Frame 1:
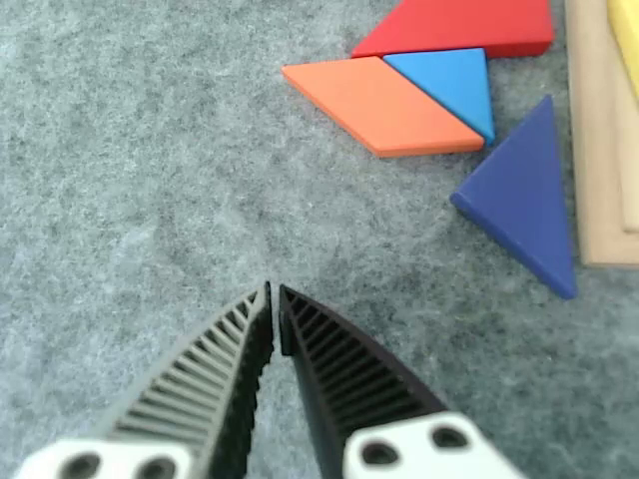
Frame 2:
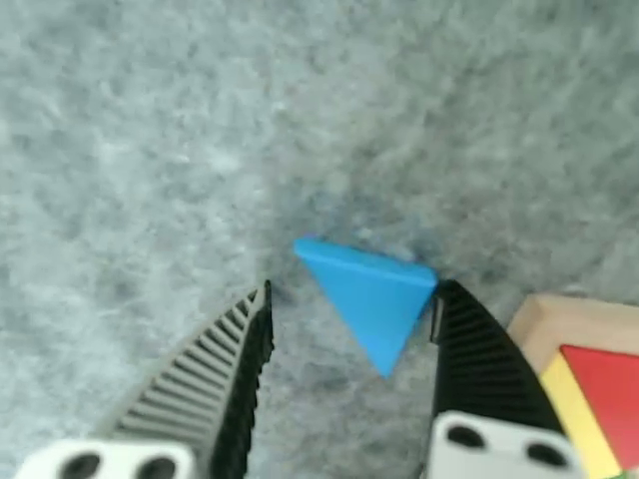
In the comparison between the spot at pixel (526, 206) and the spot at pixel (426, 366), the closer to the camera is the spot at pixel (526, 206).
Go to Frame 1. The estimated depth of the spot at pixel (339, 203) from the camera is 0.153m.
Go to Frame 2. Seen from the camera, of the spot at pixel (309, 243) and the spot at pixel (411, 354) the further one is the spot at pixel (411, 354).
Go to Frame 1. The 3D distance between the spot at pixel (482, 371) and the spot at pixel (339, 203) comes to 0.070m.
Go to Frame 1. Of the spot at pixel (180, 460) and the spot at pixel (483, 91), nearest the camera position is the spot at pixel (180, 460).
